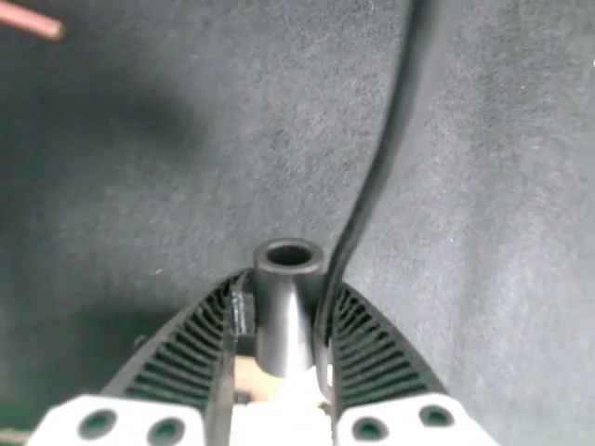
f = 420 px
nearest to cam (the black table @ (139,187)|the black sleeve @ (284,311)): the black sleeve
the point at (436,290) range from camera: 0.222 metres
far object the point at (183,321) vs the point at (61,26): the point at (61,26)
